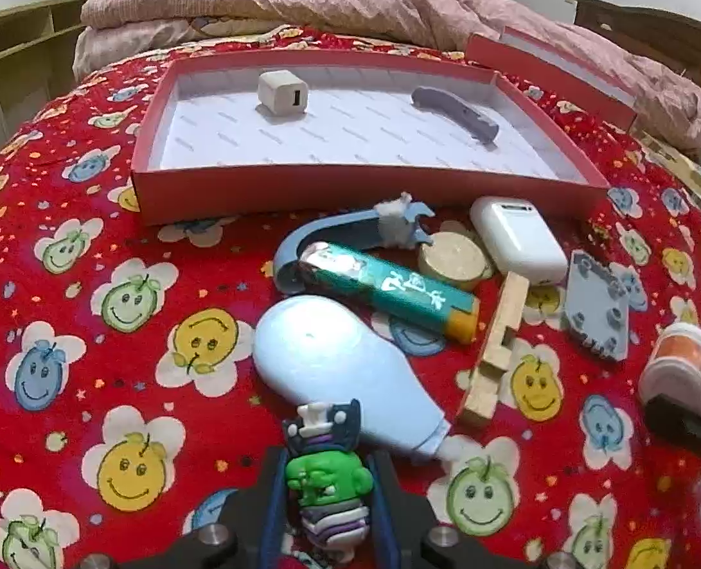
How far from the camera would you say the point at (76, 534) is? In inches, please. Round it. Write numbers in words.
Three inches.
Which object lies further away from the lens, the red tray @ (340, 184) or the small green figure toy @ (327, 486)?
The red tray.
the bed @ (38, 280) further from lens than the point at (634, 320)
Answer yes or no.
No.
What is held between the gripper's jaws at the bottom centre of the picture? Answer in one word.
Figurine
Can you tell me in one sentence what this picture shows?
A gripper holds a small green-faced figure above a red cloth printed with smiling flowers, where various small objects lie in front of a shallow open box.
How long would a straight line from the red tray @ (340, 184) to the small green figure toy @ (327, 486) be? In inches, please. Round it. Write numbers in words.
Five inches.
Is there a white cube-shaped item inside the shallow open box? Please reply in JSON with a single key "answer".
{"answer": "yes"}
